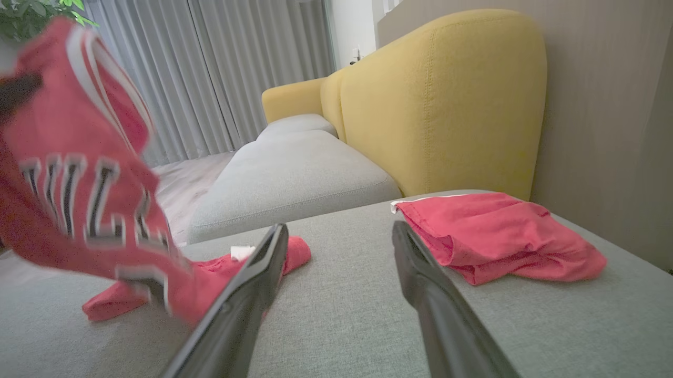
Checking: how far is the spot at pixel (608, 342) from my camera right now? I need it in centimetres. 19.0 centimetres
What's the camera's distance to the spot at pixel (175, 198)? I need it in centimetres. 201.6 centimetres
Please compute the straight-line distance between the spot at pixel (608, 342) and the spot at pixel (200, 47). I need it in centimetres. 406.6 centimetres
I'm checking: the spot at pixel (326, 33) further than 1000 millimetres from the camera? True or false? True
